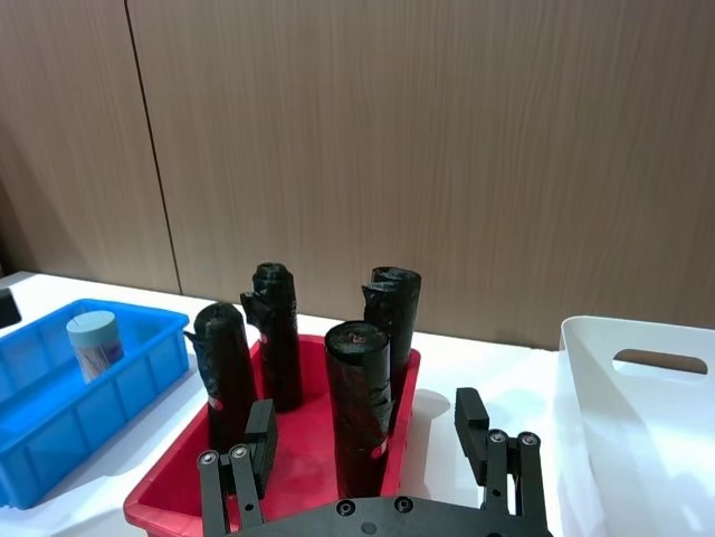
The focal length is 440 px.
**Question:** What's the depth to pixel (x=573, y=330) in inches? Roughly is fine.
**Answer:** 17 inches

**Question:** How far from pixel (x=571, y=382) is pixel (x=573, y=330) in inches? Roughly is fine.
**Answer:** 4 inches

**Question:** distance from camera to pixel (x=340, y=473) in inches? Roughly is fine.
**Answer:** 14 inches

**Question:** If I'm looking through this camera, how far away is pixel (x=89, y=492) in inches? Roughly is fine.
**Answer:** 15 inches

